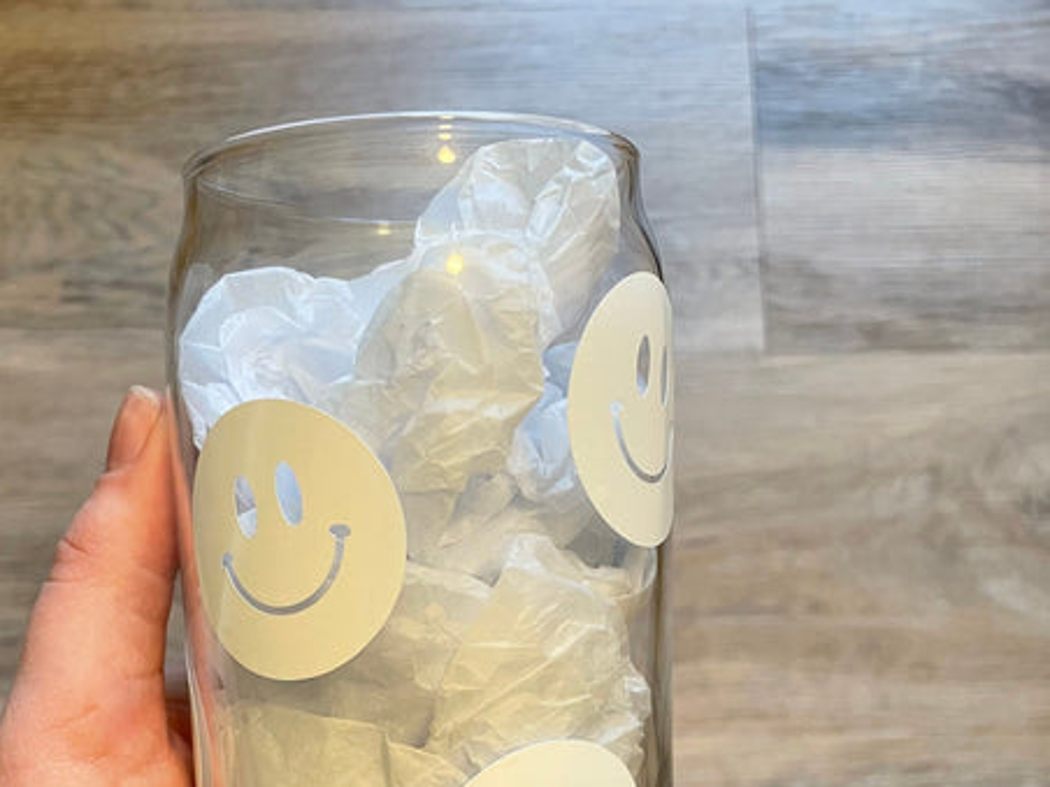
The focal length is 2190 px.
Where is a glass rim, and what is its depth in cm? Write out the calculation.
Position in the image: (391, 119)
Edge pixels: (182, 165), (628, 138)
Size in the image = sqrt((628 - 182)^2 + (165 - 138)^2) = 447 px
True size: about 6.6 cm
Depth = focal length * true size / size in the image = 2190 * 6.6 / 447 = 32.3 cm
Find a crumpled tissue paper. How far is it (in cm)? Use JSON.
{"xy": [465, 565], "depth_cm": 30.4}
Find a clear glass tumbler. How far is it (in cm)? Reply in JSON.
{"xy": [428, 595], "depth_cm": 30.3}
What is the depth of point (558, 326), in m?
0.309
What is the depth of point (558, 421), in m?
0.309
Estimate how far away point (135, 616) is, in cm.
38.6
